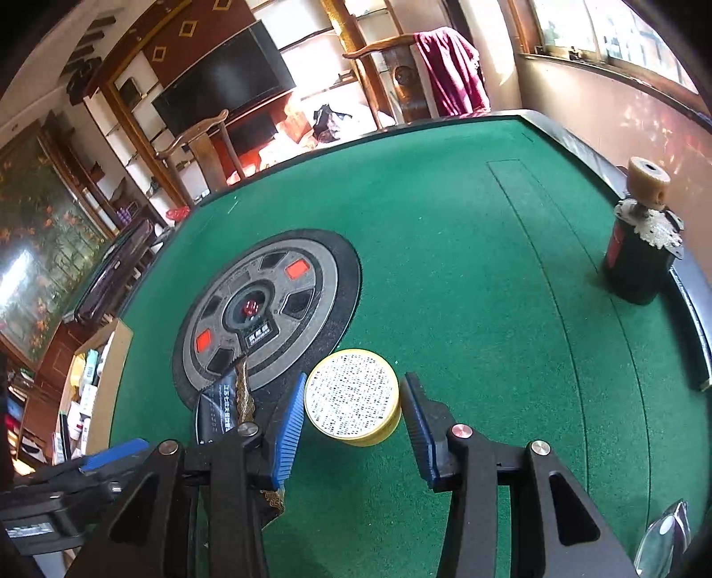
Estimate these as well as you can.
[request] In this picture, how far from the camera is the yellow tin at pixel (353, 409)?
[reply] Approx. 9.1 cm.
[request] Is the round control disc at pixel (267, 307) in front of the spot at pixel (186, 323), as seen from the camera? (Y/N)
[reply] Y.
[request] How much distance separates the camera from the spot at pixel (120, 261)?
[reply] Approx. 127.0 cm.
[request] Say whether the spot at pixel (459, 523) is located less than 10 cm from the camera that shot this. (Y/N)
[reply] Y.
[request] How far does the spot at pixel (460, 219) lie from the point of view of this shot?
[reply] Approx. 23.2 cm.
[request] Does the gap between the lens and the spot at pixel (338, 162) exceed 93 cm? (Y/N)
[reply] N.
